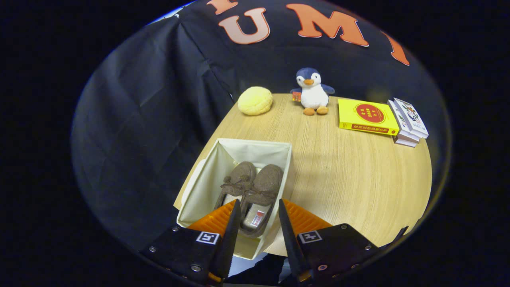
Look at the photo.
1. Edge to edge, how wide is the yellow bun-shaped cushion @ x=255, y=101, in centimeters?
My estimate is 16.1 centimeters.
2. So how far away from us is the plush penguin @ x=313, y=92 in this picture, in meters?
0.449 meters.
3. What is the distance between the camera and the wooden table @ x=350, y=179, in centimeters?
Somewhere near 32.0 centimeters.
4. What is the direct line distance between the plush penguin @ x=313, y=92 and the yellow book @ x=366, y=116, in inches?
About 9.6 inches, straight-line.
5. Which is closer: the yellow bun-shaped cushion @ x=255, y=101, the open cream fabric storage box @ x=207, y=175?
Closer: the open cream fabric storage box
